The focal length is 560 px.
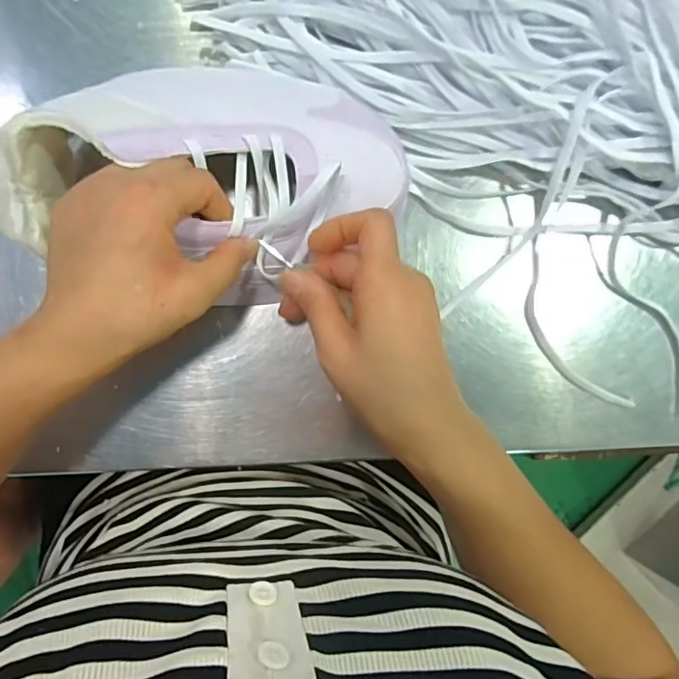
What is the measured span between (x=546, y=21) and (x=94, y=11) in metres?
0.278

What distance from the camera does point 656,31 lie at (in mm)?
360

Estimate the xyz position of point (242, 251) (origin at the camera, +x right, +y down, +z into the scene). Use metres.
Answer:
(-0.055, -0.048, 0.312)

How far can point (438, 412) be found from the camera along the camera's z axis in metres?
0.286

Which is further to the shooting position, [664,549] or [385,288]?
[664,549]

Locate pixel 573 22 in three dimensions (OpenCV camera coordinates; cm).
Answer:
(12.9, -17.8, 36.8)

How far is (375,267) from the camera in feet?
0.935

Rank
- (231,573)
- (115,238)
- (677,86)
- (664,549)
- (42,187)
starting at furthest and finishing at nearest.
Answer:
1. (664,549)
2. (677,86)
3. (42,187)
4. (115,238)
5. (231,573)

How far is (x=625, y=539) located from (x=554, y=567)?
1.004 meters

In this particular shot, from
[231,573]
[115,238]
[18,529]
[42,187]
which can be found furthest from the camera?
[18,529]

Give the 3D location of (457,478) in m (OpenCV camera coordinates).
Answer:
(0.058, 0.071, 0.288)

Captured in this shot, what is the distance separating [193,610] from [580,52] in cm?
37.2

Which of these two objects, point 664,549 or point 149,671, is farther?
point 664,549

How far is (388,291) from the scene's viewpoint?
280mm

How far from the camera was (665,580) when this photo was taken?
110.7 centimetres

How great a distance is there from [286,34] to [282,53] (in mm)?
10

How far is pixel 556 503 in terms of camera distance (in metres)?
1.228

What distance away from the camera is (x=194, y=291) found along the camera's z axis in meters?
0.276

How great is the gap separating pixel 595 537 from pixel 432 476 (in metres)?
1.059

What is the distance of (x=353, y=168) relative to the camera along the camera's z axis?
1.112 feet

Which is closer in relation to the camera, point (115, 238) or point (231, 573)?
point (231, 573)

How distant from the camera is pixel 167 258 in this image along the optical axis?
10.60 inches

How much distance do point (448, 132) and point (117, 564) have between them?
0.318 meters
